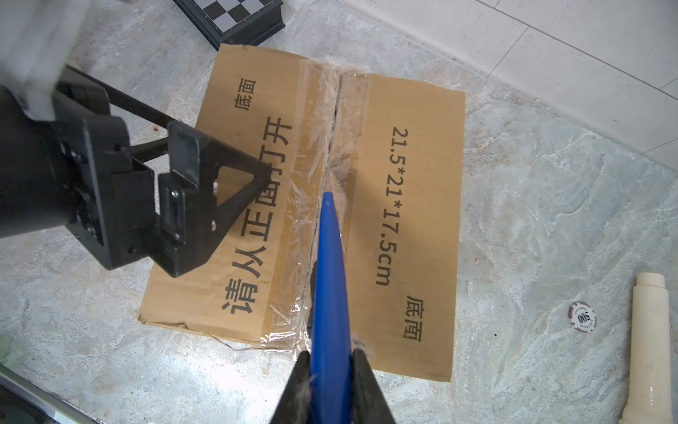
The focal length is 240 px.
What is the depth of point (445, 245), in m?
0.167
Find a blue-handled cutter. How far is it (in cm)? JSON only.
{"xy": [330, 257], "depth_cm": 10.2}
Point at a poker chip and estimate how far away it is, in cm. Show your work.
Pixel: (582, 316)
Edges: (570, 320), (594, 312)
Apparent size = sqrt((594 - 570)**2 + (320 - 312)**2) = 25 px
Actual size ~ 4.0 cm
Depth = focal length * actual size / apparent size = 240 * 4.0 / 25 = 38.4 cm
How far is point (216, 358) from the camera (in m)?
0.317
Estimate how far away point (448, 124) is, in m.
0.186
